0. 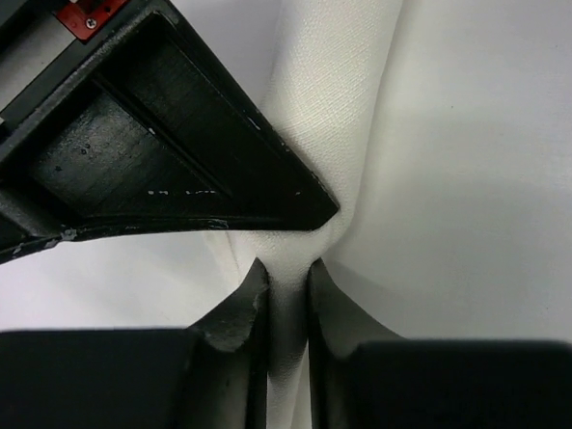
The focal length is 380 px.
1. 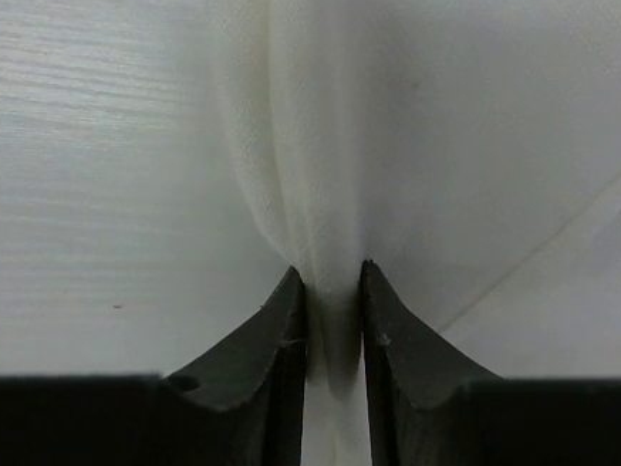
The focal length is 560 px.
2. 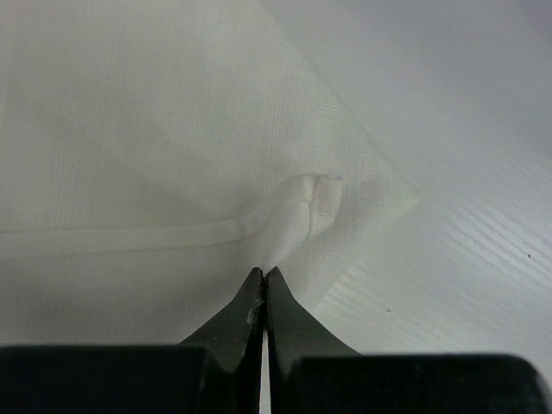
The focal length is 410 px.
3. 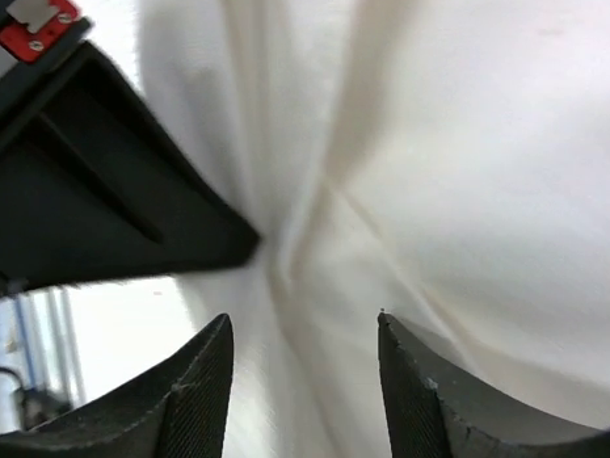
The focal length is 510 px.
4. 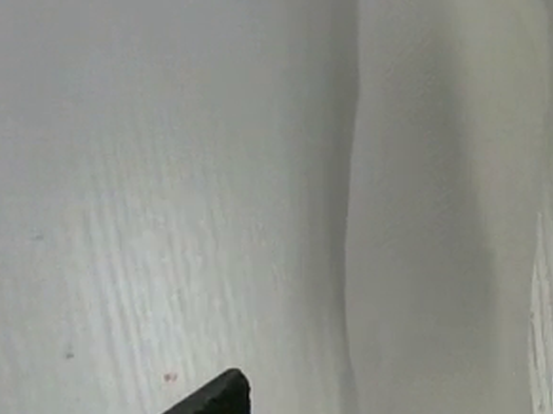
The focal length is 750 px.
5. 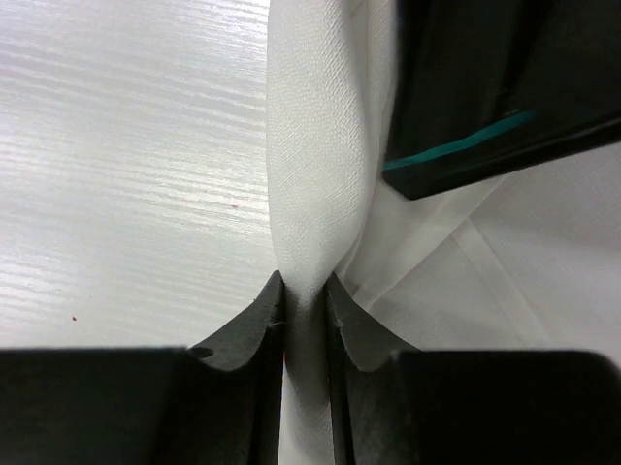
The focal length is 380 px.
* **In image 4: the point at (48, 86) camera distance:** 208 mm.
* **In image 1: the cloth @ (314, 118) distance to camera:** 128 mm.
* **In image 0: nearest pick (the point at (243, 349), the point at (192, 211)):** The point at (243, 349).
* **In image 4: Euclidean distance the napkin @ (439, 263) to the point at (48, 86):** 113 mm.
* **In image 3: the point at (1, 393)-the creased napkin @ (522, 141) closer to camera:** The creased napkin @ (522, 141).
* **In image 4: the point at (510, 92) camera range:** 194 mm.
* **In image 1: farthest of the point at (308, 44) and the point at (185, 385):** The point at (308, 44).
